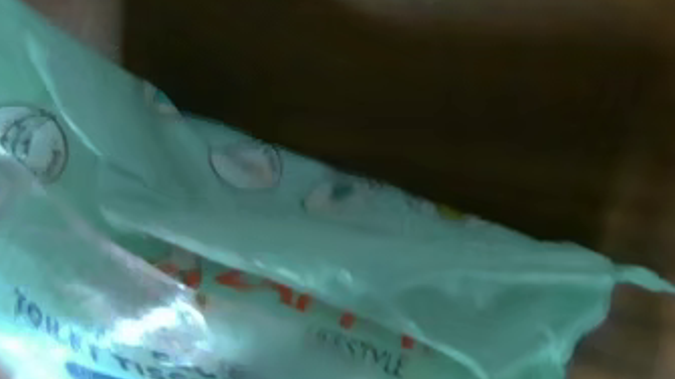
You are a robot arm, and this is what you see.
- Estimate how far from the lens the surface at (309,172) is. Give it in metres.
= 0.112
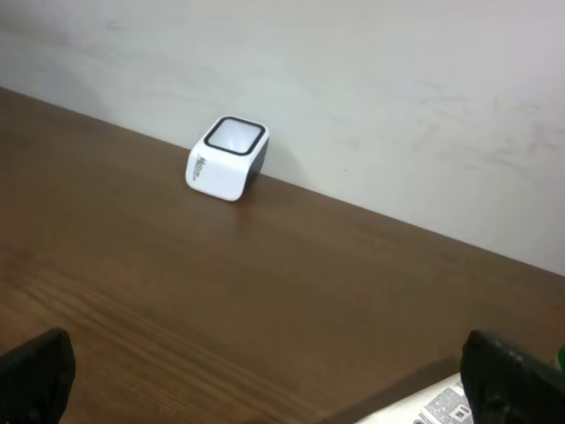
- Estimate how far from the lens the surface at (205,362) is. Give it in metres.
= 0.300
